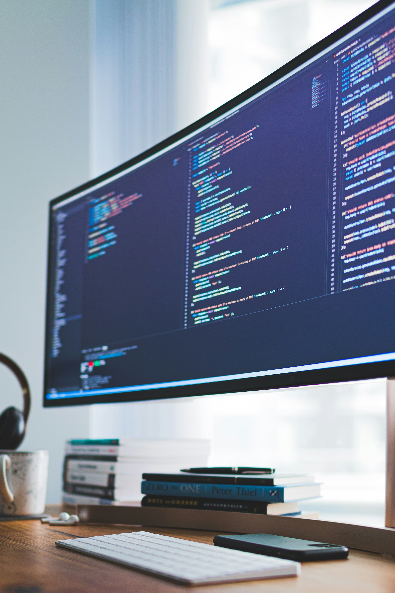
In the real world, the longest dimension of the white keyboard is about 26 cm.
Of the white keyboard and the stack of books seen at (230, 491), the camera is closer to the white keyboard.
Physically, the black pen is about 13 cm in length.
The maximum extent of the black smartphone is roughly 15 cm.
